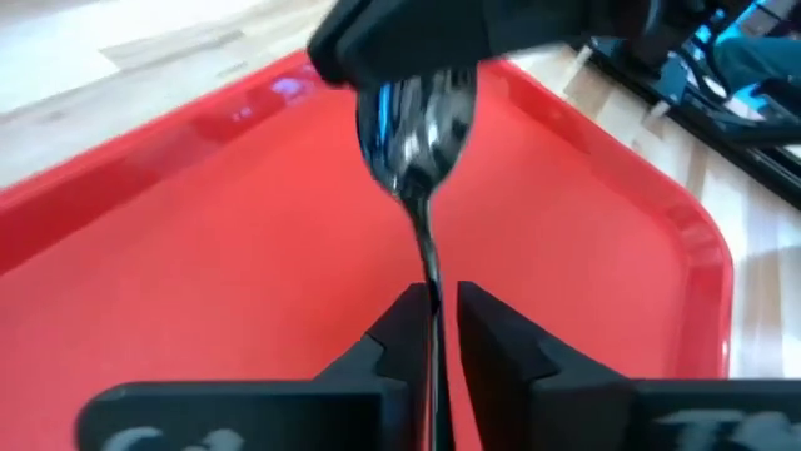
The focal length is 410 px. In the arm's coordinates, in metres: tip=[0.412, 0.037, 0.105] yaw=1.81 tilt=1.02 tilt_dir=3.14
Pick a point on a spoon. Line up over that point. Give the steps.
Spoon: pixel (413, 112)
Going straight down, the gripper lands at: (339, 400)
Gap right in the picture ≈ -0.017 m (measured parallel to the ground, though from here the point appears right of the landing spot)
Gap up in the picture ≈ 0.043 m
Picture right, in the arm's axes = (cos(yaw), sin(yaw)) = (cos(1.81), sin(1.81)) = (-0.237, 0.972)
Picture up, in the arm's axes = (-sin(yaw), cos(yaw)) = (-0.972, -0.237)
Move = gap right × picture right + gap up × picture up = -0.017 × (-0.237, 0.972) + 0.043 × (-0.972, -0.237) = (-0.038, -0.027) m
Goal = tip + move = (0.412, 0.037) + (-0.038, -0.027) = (0.374, 0.010) m
Length of the move = √((-0.038)² + (-0.027)²) = 0.047 m
Lined up to begin with (within 0.02 m)? 0.047 ≥ 0.02, so no
